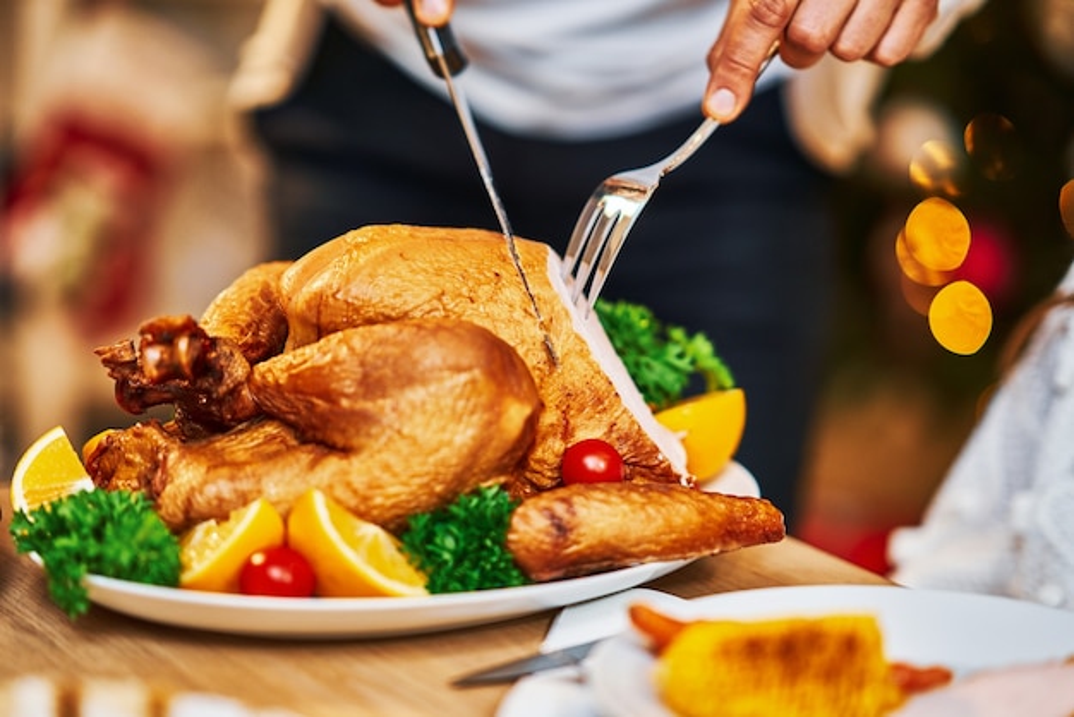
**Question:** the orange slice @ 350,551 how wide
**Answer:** Approximately 1.4 inches.

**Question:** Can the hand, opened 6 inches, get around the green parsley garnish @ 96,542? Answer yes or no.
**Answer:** yes

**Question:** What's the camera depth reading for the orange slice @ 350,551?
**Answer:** Depth: 33.5 inches.

